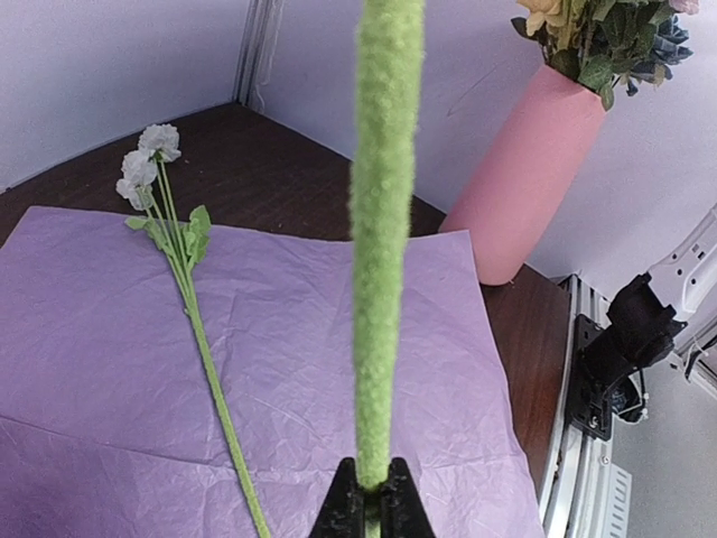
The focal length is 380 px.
For a loop over y counting down from height-1 in top-left-origin pixel coordinates, which is reached first, the vase or the yellow flower at (558, 19)?
=> The vase.
Under the rule 'ignore the vase unless it is the farther of it and the yellow flower at (558, 19) from the lens', is the vase ignored?
=> No.
Does a rightward nudge carry the paper at (113, 451) away from the centre or toward the centre of the image?
=> Toward the centre.
